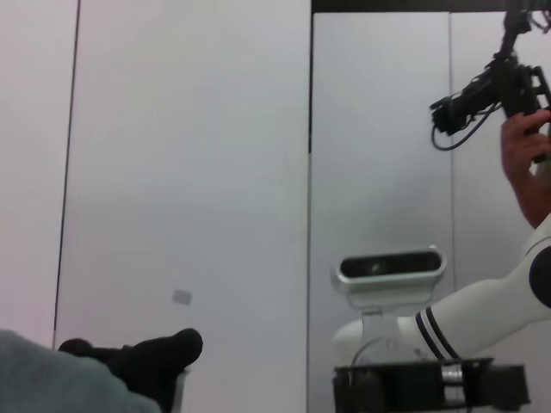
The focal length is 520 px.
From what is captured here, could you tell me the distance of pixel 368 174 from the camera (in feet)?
4.938

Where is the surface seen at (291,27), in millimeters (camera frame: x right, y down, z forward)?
(38, -321, 932)

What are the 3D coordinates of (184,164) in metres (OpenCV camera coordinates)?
(-0.145, -0.076, 0.893)

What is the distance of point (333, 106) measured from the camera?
1543mm

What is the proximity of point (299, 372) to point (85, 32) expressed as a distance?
67.9 cm

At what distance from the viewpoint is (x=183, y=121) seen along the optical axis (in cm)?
89.9

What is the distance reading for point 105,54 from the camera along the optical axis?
0.898m

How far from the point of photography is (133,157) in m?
0.886

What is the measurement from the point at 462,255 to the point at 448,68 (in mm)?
546

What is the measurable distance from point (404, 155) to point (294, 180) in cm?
70.2

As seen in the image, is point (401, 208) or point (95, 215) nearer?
point (95, 215)

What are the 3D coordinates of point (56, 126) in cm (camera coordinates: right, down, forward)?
(-34.3, -13.2, 85.0)

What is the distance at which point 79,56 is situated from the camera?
89.3 centimetres

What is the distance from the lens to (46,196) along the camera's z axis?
32.83 inches

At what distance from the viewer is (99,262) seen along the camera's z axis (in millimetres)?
865

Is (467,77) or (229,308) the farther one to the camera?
(467,77)

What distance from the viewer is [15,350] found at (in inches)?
14.33

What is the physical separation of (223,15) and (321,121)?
0.666 metres

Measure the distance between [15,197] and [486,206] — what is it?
1223 millimetres

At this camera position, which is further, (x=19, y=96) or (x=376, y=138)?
(x=376, y=138)

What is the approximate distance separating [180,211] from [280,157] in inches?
7.68
